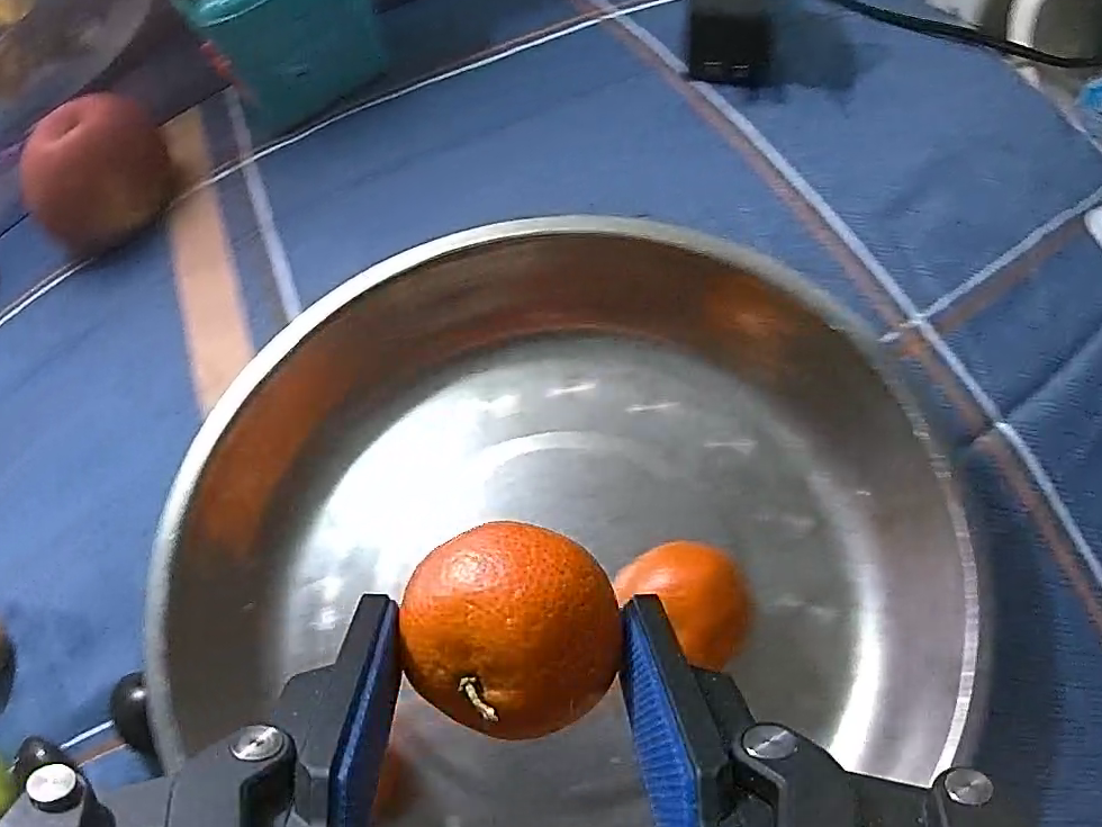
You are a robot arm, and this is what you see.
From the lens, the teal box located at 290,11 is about 25.3 cm away.
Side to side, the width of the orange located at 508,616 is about 3.6 cm.
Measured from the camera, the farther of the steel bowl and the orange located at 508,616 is the steel bowl.
